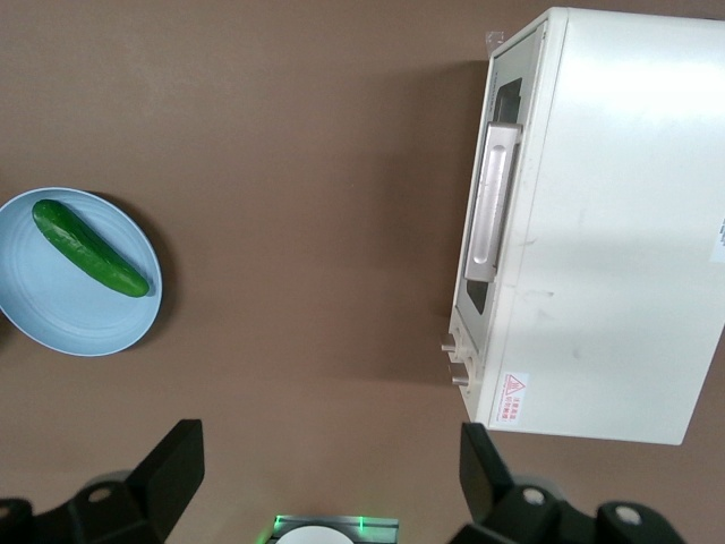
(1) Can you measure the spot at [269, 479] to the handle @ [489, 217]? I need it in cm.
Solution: Approximately 54.5 cm
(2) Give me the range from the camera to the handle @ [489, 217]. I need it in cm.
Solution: Approximately 36.6 cm
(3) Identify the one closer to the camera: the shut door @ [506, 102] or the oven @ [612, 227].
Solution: The oven
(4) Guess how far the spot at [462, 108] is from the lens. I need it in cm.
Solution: Approximately 51.8 cm
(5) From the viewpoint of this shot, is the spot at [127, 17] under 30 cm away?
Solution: No
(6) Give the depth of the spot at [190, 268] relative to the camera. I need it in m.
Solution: Approximately 0.575 m
